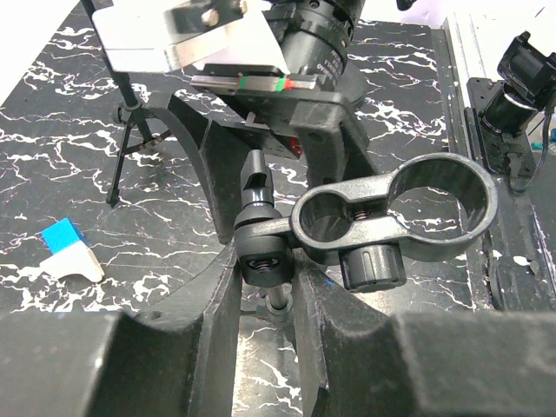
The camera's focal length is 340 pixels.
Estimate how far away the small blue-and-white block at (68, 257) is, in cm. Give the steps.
True size ≈ 5.4 cm
Edge pixels: (46, 273), (87, 245)
Apparent size = √((87 - 46)² + (273 - 245)²) = 50 px
Depth = focal length × true size / apparent size = 340 × 5.4 / 50 = 36.7 cm
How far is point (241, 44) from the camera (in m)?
0.16
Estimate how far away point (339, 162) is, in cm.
16.3
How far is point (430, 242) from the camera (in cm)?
9.3
